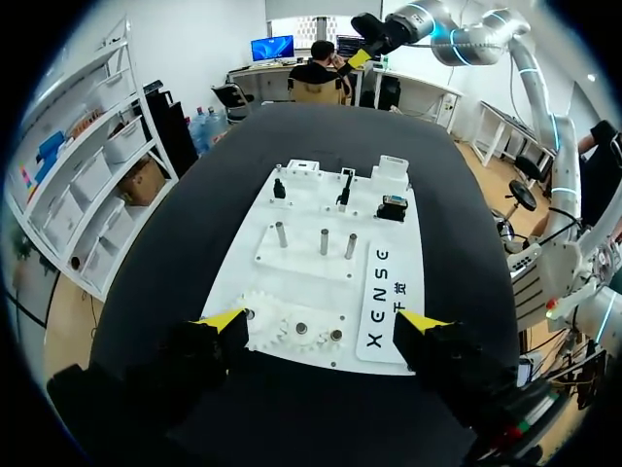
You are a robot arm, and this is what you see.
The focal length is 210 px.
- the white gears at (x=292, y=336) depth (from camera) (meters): 0.187
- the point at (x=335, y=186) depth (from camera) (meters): 0.334
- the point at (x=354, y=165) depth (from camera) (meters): 0.381
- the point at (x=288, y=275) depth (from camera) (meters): 0.235
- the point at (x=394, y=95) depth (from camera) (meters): 1.978
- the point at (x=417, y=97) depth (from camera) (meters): 1.965
